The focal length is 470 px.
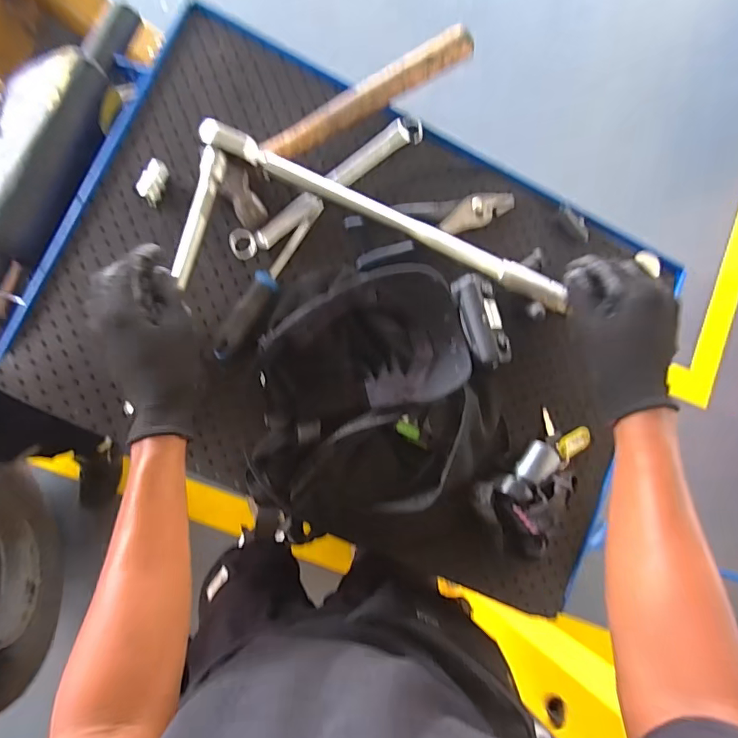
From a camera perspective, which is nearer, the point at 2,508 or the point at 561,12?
the point at 2,508

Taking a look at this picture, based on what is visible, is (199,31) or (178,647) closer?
(178,647)

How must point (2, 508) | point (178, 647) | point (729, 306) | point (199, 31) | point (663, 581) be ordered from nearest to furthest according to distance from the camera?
point (178, 647), point (663, 581), point (199, 31), point (2, 508), point (729, 306)

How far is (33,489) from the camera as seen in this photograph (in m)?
1.19

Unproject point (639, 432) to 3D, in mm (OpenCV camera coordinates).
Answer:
(237, 58, 433)

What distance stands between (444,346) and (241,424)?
0.775 feet

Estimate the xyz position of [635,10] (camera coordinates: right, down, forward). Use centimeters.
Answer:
(101.1, -136.3, 199.1)

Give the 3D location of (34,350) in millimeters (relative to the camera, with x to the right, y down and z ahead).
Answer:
(-342, -18, 462)

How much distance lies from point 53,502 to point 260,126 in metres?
1.25

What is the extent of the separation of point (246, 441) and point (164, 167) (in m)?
0.31

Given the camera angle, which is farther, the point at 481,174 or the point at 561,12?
the point at 561,12

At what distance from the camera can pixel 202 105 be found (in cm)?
54.0

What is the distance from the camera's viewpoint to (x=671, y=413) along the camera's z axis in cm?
43.7

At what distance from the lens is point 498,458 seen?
53.8 cm

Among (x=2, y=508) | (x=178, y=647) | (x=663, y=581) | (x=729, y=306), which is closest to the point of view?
(x=178, y=647)

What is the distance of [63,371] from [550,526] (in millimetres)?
520

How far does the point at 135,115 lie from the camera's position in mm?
520

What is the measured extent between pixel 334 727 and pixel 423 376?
323 mm

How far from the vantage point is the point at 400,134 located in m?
0.56

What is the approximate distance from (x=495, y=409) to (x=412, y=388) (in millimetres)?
109

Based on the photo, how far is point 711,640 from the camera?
37.3 centimetres

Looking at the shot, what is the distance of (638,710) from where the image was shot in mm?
379

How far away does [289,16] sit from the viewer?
1.80 m
